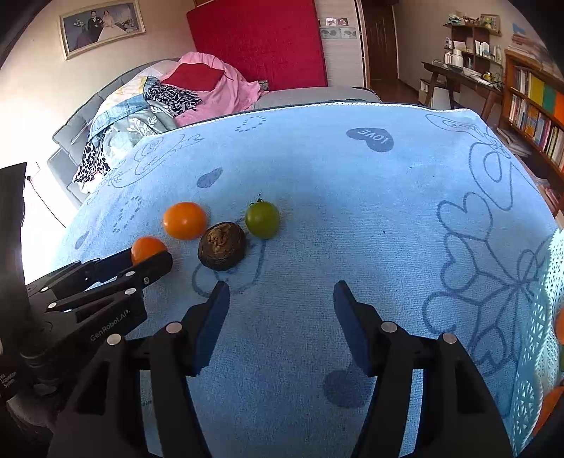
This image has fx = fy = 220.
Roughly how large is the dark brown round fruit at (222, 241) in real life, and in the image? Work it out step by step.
Real span ≈ 3.9 cm
Opposite edges: (218, 270), (225, 222)
Span in pixels = √((225 − 218)² + (270 − 222)²) = 49 px
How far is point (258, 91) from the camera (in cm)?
174.9
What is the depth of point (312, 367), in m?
0.11
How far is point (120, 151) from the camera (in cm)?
73.6
